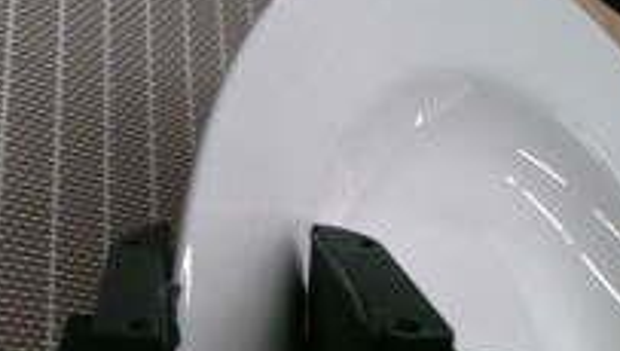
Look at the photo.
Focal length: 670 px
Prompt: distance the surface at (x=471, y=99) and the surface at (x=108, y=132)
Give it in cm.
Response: 9 centimeters.

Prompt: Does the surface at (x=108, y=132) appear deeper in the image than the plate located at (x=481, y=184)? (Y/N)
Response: N.

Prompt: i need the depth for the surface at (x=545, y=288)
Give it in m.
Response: 0.21 meters.

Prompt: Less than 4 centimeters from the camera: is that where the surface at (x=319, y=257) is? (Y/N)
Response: N.

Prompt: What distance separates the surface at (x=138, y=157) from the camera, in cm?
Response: 16 centimeters.

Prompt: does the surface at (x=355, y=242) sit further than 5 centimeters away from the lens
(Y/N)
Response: Y.

